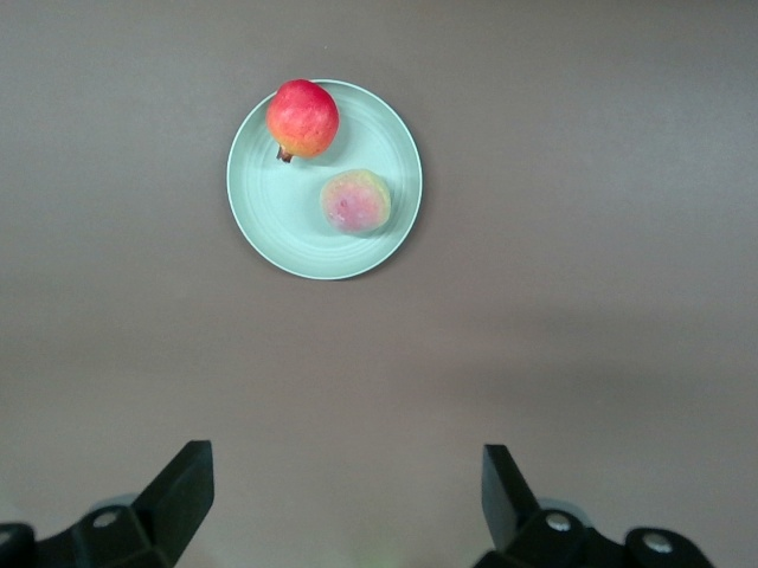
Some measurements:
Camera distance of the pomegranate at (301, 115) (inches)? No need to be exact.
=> Maybe 18 inches.
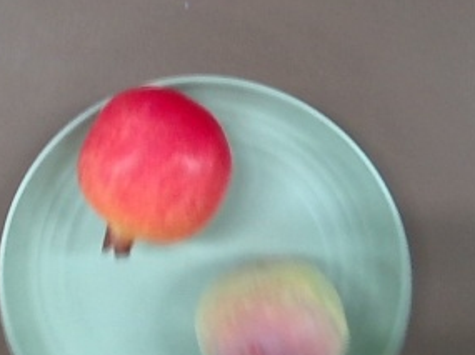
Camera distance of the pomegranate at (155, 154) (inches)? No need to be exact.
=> Maybe 12 inches.
